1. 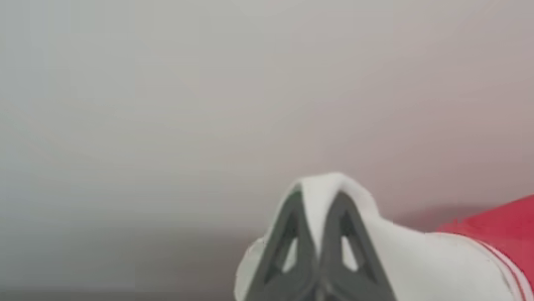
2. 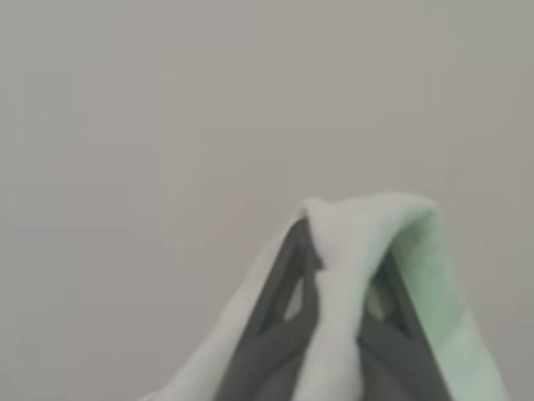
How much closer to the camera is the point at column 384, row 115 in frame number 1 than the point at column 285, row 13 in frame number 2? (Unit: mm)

81 millimetres.

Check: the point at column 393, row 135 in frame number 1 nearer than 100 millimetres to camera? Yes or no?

No.

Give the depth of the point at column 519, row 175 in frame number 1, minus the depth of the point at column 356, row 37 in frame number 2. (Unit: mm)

-68 millimetres.

